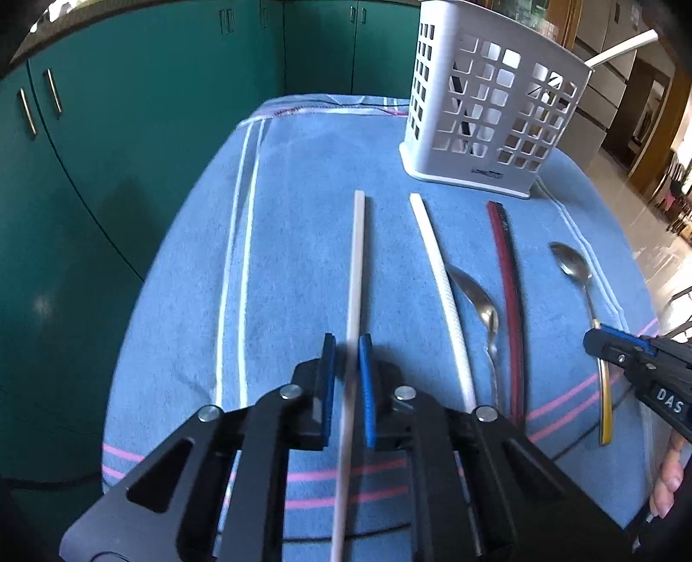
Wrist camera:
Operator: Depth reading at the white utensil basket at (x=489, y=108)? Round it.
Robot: 15 centimetres
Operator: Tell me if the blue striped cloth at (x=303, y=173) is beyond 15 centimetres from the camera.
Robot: yep
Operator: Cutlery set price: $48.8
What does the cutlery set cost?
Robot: The cutlery set costs $48.8.
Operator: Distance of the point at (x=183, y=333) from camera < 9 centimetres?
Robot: nope
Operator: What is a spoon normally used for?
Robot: A spoon is normally used for eating, stirring or serving food.
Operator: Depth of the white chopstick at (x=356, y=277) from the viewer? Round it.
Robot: 16 centimetres
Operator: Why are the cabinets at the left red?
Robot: The cabinets at the left are green, not red.
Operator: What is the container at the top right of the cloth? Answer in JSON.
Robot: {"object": "white plastic basket"}
